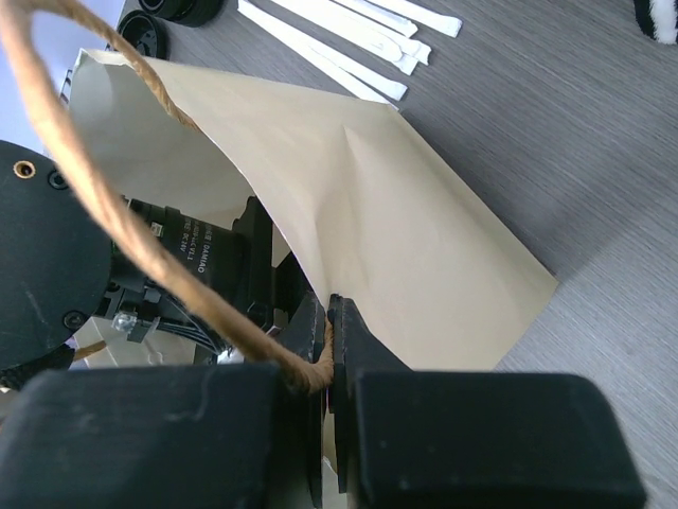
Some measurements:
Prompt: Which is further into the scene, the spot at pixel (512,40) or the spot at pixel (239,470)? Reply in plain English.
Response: The spot at pixel (512,40) is farther.

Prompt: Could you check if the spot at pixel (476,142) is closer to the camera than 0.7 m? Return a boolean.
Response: true

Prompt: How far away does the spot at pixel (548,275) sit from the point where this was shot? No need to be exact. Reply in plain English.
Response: Somewhere near 0.34 m.

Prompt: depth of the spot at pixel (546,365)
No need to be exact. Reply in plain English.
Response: It's 0.35 m away.

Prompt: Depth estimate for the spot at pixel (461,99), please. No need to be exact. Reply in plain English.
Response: Roughly 0.36 m.

